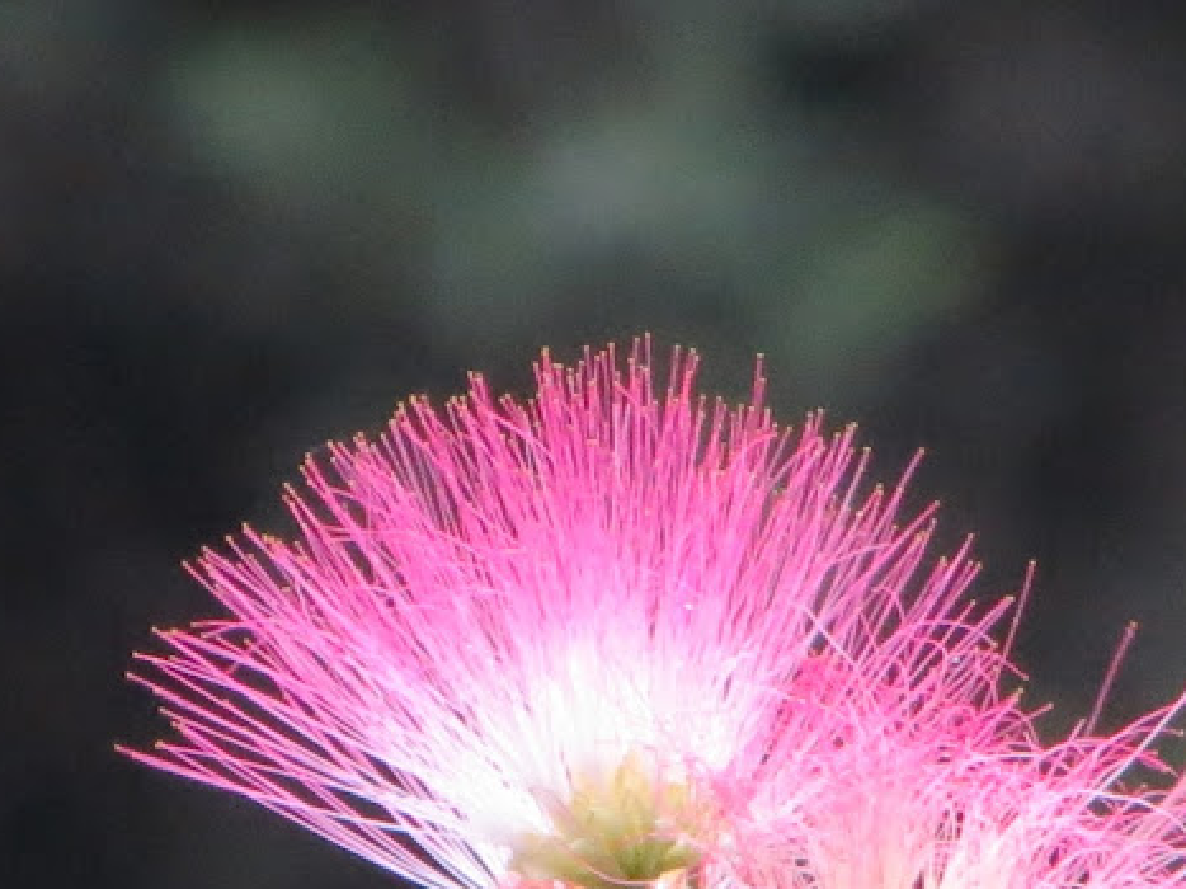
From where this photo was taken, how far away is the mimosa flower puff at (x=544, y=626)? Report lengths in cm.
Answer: 26.9 cm
